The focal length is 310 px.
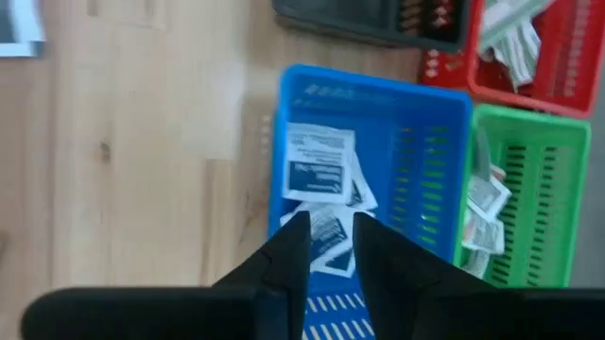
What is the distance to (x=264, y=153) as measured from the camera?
0.196 m

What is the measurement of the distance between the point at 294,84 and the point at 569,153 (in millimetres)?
210

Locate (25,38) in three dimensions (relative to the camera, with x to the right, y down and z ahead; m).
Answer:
(-0.136, -0.065, 0.150)

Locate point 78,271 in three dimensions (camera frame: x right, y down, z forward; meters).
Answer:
(-0.124, 0.056, 0.168)

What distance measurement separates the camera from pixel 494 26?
0.218m

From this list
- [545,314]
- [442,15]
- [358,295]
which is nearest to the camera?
[545,314]

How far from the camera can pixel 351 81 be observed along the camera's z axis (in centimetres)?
14.6

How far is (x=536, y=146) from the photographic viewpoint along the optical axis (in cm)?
23.4

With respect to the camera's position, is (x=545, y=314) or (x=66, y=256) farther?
(x=66, y=256)

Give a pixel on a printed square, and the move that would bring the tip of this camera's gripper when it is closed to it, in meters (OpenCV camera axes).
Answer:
(319, 161), offset (0.001, -0.024, 0.090)

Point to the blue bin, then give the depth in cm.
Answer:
[435, 170], 19.1 cm

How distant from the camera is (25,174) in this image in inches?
6.15

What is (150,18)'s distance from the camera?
0.167m

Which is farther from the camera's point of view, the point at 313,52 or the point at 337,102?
the point at 313,52

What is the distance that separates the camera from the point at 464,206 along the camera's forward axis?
17.9 centimetres

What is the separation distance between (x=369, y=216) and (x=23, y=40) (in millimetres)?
184

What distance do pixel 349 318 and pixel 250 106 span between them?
0.147 metres

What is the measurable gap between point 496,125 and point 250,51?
0.552ft

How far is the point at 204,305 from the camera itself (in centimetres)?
3.5
